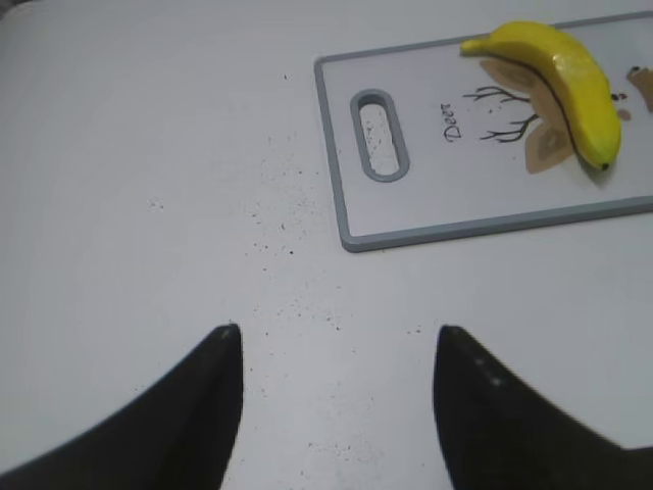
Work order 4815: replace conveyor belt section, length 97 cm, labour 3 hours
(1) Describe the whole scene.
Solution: A pale surface with scattered dark specks fills most of the view. Near the top right is a white board with a grey border, a handle slot and a brown and black design, with a banana resting on it. Two dark gripper fingers reach in from the bottom edge.
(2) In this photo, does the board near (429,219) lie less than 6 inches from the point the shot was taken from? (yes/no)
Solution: No.
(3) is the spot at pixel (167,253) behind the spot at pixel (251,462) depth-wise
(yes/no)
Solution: Yes.
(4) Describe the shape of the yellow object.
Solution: Long and curved
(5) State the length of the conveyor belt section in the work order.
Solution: 97 cm
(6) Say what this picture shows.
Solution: A yellow banana lies on a grey-edged white board with a printed design, on a pale speckled surface, with two dark gripper fingers in front.
